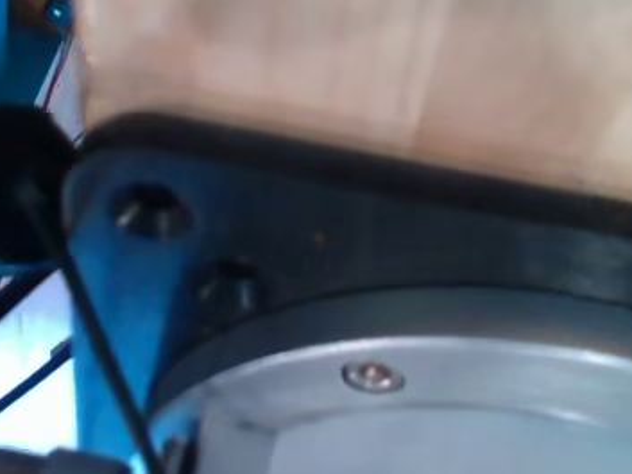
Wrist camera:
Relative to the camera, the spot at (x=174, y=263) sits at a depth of 14.8 cm.
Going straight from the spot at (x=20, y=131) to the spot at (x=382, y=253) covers 5.3 cm.
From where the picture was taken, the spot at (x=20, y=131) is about 14.8 cm away.
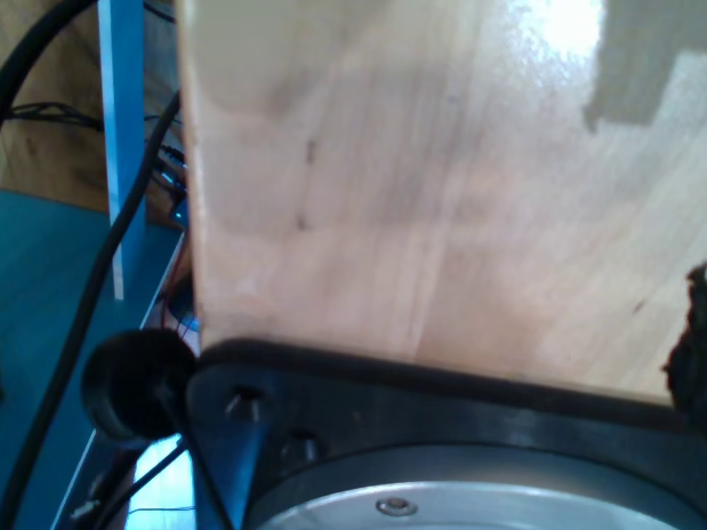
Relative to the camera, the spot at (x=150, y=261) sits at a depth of 108.0 cm.
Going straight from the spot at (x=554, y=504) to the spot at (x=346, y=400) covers 4.6 cm.
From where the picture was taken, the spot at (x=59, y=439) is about 90.4 cm away.
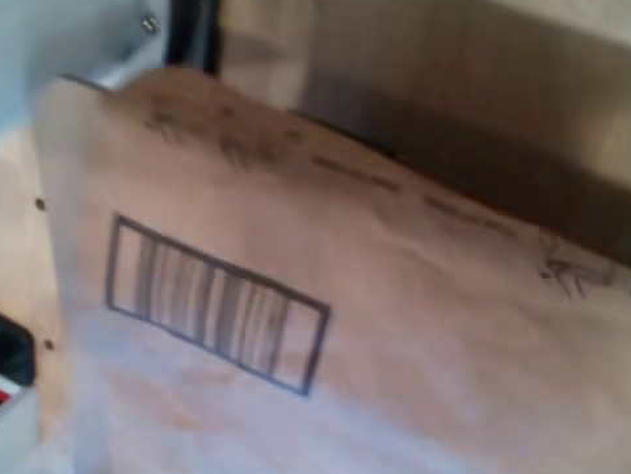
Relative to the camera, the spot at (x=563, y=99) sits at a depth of 26.8 cm.
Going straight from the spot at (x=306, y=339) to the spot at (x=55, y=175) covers 9.3 cm.
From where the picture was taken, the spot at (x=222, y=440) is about 27.1 cm away.
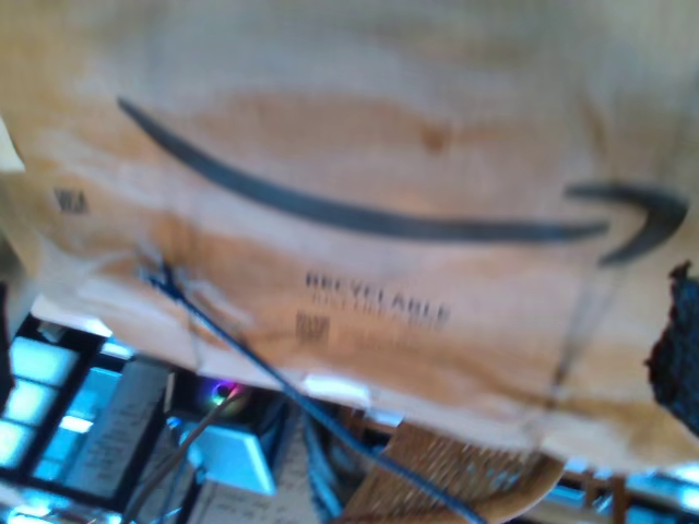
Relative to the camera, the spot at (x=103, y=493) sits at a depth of 170.1 cm.
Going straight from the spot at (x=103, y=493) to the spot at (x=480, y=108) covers 167.3 cm.
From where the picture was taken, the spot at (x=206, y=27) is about 31.5 cm away.
